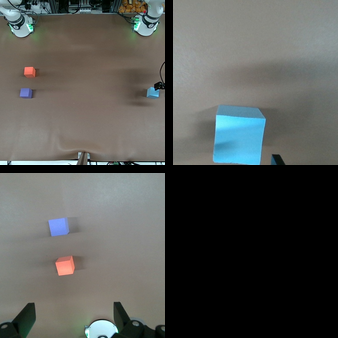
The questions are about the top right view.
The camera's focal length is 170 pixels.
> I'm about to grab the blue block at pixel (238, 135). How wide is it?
It's about 5.5 cm across.
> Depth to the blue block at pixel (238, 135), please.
It's 19.4 cm away.
